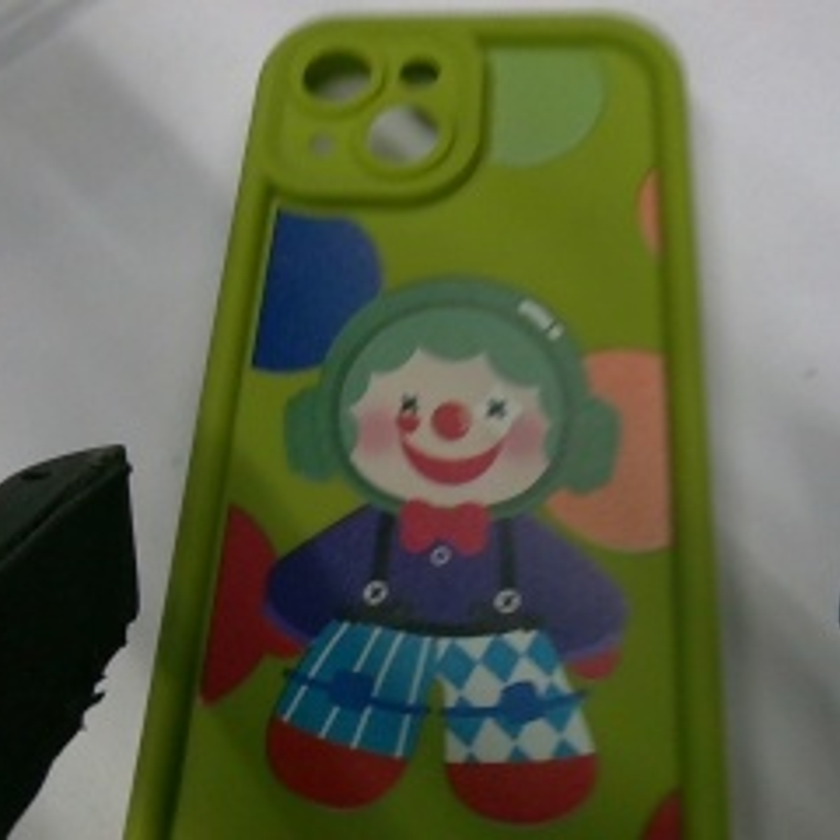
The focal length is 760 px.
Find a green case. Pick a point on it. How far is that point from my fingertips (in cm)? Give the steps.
Where the fingertips would meet: at (472, 478), depth ~ 11.2 cm
Green case: at (435, 666), depth ~ 10.1 cm
Forward = object depth - fingertip depth = 10.1 - 11.2 = -1.1 cm
Right of the fingertips ~ -0.6 cm
Down from the fingertips ~ 2.4 cm
Total distance = sqrt(forward**2 + right**2 + down**2) = sqrt((-1.1)**2 + (-0.6)**2 + 2.4**2) = 2.7 cm
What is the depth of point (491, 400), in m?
0.113
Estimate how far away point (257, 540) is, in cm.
10.9
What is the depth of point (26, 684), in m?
0.067
